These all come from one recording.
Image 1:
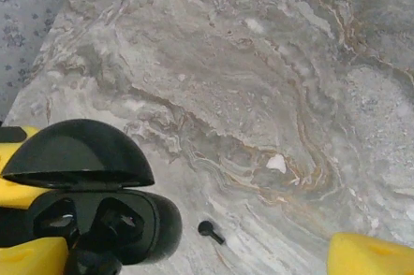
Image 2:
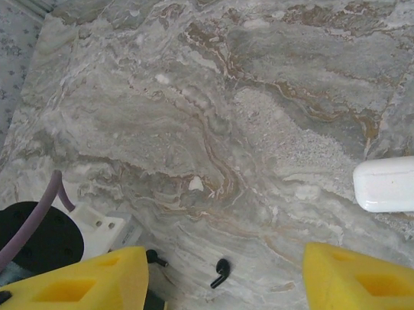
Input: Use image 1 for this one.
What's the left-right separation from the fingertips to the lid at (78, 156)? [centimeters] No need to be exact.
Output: left by 3
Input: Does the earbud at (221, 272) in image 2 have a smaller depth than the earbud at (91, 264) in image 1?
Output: No.
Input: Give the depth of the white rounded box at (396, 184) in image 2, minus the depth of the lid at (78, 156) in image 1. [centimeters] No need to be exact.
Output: 15
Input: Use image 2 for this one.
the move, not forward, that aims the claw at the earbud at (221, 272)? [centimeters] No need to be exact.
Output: left by 0 and down by 17
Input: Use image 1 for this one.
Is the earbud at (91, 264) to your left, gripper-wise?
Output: Yes.
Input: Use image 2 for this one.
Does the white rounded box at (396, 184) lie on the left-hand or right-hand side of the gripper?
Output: right
